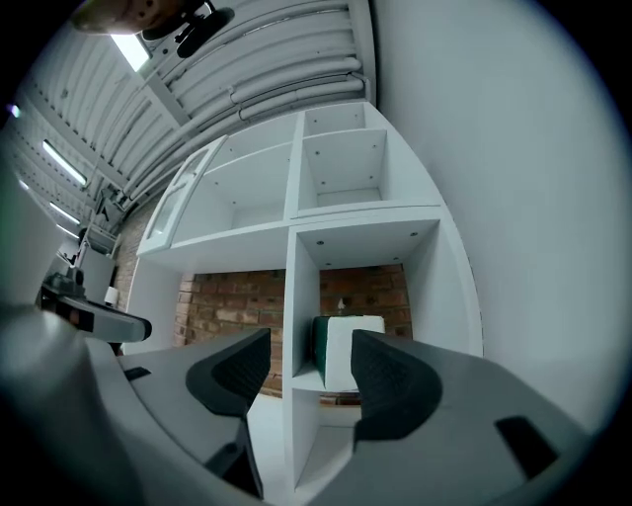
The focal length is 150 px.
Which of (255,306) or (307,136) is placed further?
(255,306)

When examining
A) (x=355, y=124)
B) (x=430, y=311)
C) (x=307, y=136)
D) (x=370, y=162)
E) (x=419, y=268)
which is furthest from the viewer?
(x=355, y=124)

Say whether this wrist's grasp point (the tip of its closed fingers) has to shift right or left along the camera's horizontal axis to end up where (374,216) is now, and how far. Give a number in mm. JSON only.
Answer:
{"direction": "right", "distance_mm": 105}

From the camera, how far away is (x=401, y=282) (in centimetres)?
44.9

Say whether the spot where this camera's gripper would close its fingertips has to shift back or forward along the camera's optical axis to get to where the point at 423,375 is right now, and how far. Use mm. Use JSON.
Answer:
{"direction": "back", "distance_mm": 66}

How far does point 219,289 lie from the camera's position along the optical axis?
0.60 metres

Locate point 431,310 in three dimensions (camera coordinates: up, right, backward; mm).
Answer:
(-111, 232, -244)

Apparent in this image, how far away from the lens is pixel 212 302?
580mm

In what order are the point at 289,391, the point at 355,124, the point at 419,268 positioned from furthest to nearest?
the point at 355,124
the point at 419,268
the point at 289,391

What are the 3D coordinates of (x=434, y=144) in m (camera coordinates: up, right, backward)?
(0.497, 0.536, -0.472)

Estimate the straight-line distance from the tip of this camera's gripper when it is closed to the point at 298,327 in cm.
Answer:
12.7

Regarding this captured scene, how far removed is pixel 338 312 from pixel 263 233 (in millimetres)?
340

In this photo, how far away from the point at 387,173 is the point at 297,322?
47.9 cm

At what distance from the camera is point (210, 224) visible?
0.51 meters

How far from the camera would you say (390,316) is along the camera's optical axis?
421mm

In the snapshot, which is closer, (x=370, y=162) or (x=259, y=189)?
(x=370, y=162)

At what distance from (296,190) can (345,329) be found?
26.6cm

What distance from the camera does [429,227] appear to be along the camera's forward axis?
0.744 feet

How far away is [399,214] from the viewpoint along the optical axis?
8.74 inches

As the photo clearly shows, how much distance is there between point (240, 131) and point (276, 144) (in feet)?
0.62

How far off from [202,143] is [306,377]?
1.88 metres

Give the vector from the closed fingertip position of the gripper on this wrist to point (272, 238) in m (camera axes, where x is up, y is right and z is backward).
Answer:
(0.088, -0.083, -0.199)

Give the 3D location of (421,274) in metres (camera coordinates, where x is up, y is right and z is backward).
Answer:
(-0.042, 0.233, -0.285)

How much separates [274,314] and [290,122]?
81.7 cm

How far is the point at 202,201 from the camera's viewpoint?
0.47 metres

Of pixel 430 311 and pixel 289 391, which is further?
pixel 430 311

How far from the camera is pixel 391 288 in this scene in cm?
45.0
